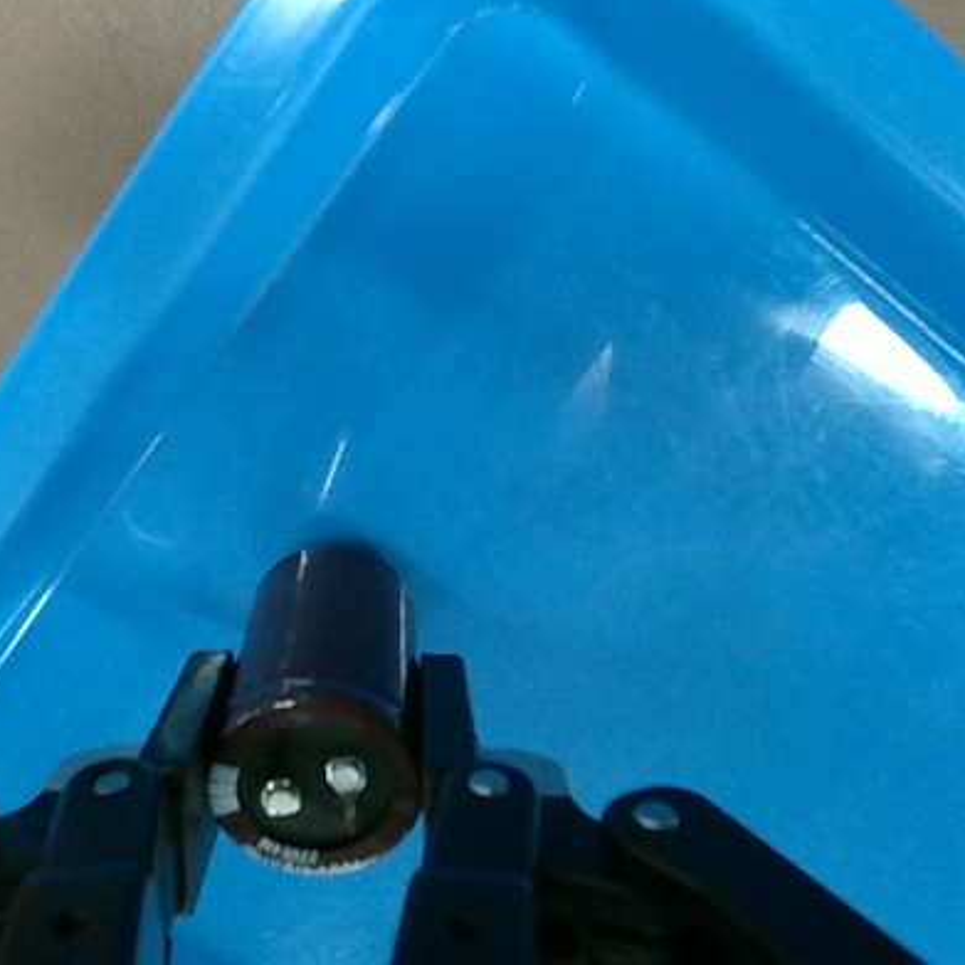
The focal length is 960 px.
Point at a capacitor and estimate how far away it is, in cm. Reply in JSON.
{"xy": [319, 707], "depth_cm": 12.7}
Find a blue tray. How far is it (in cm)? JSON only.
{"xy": [203, 299], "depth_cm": 14.6}
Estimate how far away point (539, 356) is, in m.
0.16
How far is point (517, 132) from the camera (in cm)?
15.2
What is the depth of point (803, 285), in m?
0.16
